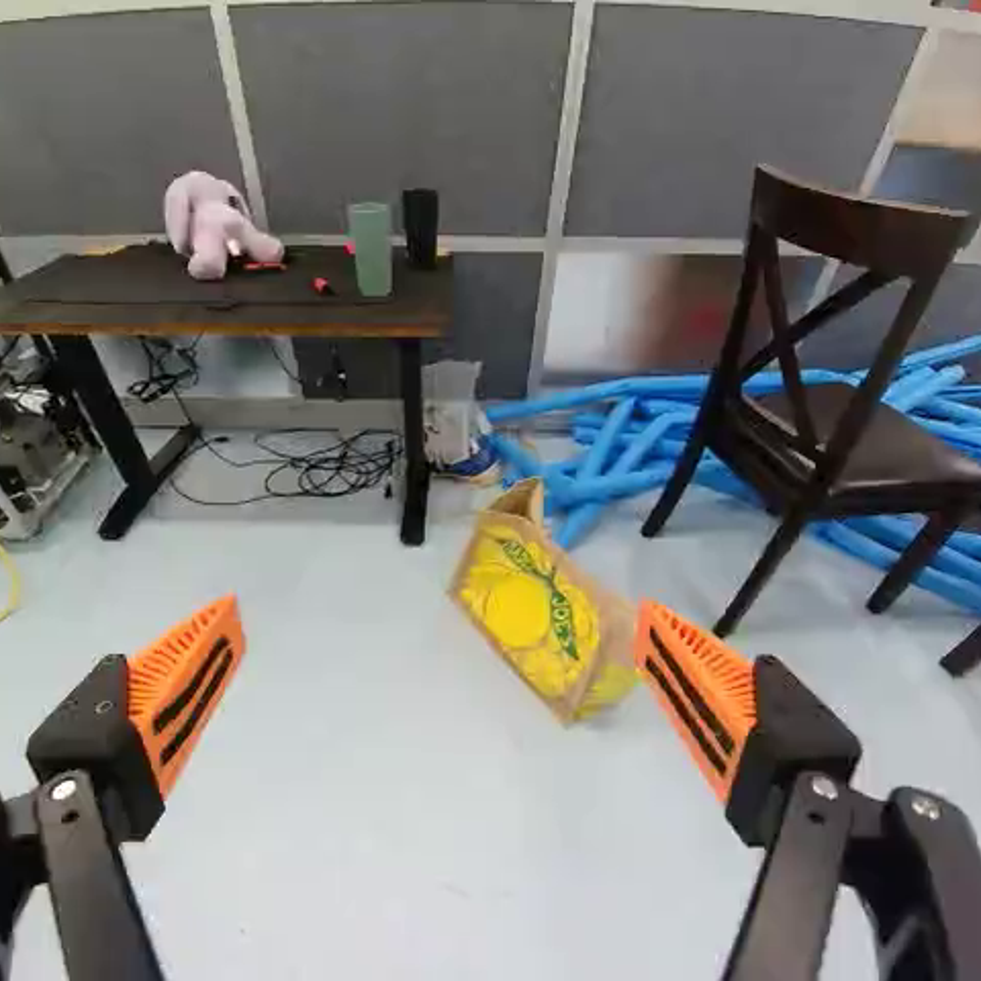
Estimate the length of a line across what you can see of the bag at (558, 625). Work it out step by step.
True size ≈ 45.3 cm
Endpoints: (477, 515), (614, 701)
Apparent size = √((614 - 477)² + (701 - 515)²) = 231 px
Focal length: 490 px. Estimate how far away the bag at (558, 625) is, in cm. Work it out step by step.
Distance from the camera = focal length × true size / apparent size = 490 × 45.3 / 231 = 96.1 cm
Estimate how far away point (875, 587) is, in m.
1.271
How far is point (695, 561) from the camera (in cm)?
134.8
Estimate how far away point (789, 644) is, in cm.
114.6
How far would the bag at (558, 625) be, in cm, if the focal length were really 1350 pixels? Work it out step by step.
Distance from the camera = focal length × true size / apparent size = 1350 × 45.3 / 231 = 264.7 cm
